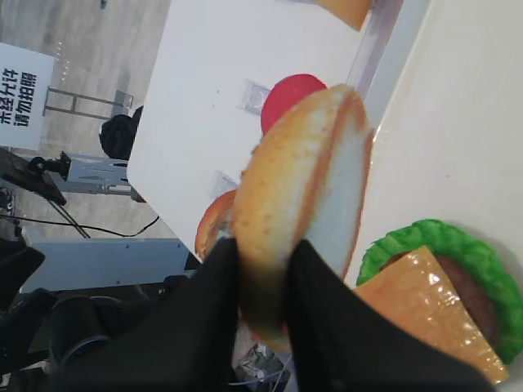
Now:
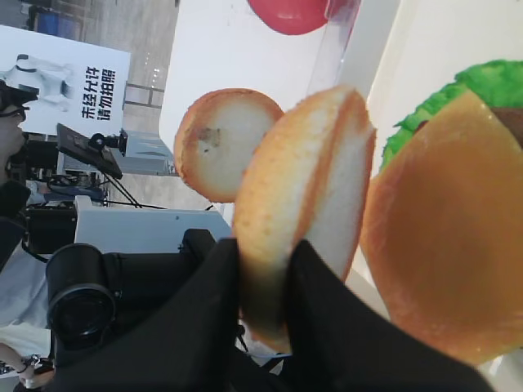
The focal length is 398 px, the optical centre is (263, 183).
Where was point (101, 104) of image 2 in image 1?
[19, 109]
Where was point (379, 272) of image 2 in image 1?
hidden
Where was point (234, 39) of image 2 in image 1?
[218, 120]
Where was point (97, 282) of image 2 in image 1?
[101, 333]
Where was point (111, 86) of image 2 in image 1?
[31, 90]
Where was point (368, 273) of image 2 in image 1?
hidden
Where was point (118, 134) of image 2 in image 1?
[58, 157]
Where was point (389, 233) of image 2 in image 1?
hidden
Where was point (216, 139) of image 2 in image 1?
[228, 229]
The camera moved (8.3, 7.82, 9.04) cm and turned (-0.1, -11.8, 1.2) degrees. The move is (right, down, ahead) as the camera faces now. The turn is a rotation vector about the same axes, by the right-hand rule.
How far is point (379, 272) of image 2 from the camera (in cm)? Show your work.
In image 1: hidden, so can't triangulate
Depth ≈ 18.2 cm
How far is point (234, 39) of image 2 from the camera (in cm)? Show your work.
In image 1: (218, 120)
Lens distortion: small
With the camera's turn undone = (218, 120) rotated by (0.1, 11.8, -1.2) degrees = (299, 120)
Disparity in y = 120 - 39 = 81 px
Pixels from centre = 120 - 183 = -63 px
Depth = (focal length * move down - pixels from centre * move ahead) / disparity = (398 * 7.82 - (-63) * 9.04) / 81 = (3112.36 - (-569.52)) / 81 = 3681.88 / 81 = 45.5 cm
